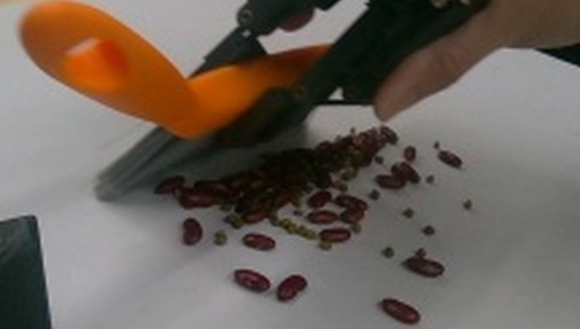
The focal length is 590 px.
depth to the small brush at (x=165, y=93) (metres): 0.22
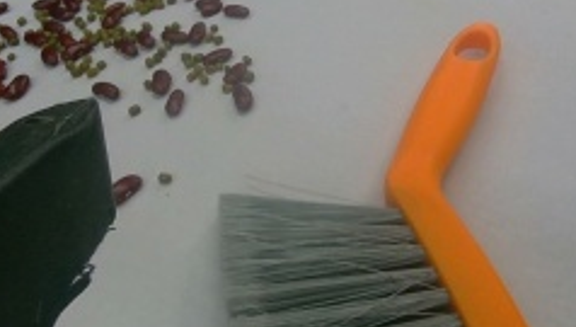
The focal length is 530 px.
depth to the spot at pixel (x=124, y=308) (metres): 0.18
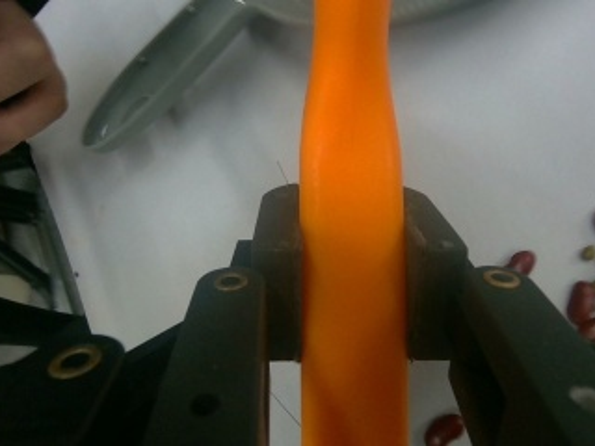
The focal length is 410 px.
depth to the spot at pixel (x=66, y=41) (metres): 0.29
